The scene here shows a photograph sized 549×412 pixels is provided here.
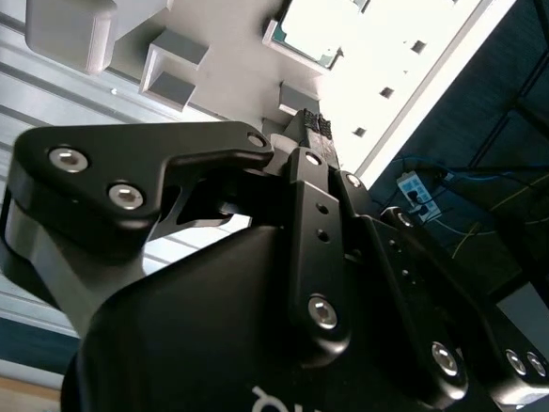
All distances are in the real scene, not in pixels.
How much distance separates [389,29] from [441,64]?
5.0 cm

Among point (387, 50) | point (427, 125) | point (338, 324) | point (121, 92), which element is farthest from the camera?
point (427, 125)

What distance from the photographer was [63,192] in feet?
0.228

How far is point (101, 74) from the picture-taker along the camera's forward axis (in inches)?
11.79

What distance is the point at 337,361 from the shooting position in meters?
0.072

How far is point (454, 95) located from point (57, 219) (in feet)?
4.147

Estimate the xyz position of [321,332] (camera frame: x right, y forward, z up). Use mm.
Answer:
(8, 66, -23)

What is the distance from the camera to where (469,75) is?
3.590 ft

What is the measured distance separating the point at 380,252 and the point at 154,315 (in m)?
0.060

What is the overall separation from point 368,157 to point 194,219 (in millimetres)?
257

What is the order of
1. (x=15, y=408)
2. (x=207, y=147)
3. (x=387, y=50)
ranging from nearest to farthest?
(x=207, y=147) → (x=387, y=50) → (x=15, y=408)

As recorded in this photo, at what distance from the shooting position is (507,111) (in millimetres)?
1154

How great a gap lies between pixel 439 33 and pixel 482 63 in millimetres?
981

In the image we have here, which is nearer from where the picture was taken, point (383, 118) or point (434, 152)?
point (383, 118)

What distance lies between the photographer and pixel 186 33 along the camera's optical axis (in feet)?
0.889

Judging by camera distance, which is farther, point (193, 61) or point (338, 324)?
point (193, 61)

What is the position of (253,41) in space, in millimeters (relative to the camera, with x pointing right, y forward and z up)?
(-16, 273, 121)

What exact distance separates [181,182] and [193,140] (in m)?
0.012

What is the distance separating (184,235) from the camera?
407 millimetres

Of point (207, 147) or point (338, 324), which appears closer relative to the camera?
point (338, 324)

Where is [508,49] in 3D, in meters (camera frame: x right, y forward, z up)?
(0.669, 1.044, 0.449)

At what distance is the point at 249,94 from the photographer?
30.0 centimetres

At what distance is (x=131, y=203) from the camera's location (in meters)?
0.074
